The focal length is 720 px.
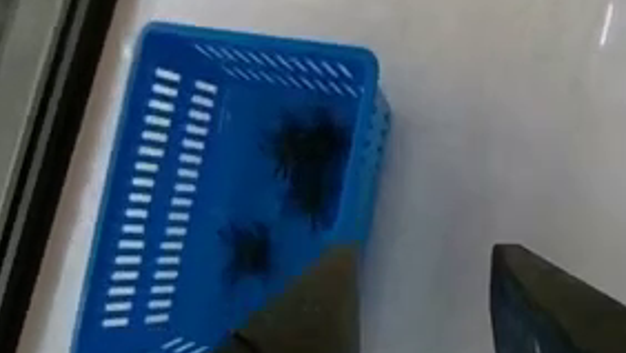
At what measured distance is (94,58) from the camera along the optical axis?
39.7 centimetres

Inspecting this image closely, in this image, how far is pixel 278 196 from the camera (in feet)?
1.108

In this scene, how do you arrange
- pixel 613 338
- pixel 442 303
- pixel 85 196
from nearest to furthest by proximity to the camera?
pixel 613 338
pixel 442 303
pixel 85 196

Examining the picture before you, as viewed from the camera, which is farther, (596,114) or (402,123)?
(402,123)

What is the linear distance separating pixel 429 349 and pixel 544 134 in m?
0.103

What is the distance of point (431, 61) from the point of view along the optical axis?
31.5 cm

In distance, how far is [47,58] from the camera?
0.399 metres

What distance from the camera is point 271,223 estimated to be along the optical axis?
0.338 metres

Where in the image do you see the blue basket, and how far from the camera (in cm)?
(227, 220), 34.8 cm

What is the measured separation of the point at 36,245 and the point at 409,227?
8.31 inches

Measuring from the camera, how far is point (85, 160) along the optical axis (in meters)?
0.396

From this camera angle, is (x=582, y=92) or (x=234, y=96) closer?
(x=582, y=92)

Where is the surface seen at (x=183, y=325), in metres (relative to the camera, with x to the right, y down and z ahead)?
(-0.062, 0.071, 0.353)

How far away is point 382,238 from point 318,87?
0.241ft

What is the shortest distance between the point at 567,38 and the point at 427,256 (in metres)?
0.109

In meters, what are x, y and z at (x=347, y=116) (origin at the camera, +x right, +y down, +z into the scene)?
(0.016, -0.027, 0.323)

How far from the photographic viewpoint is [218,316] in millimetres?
347

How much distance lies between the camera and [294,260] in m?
0.332
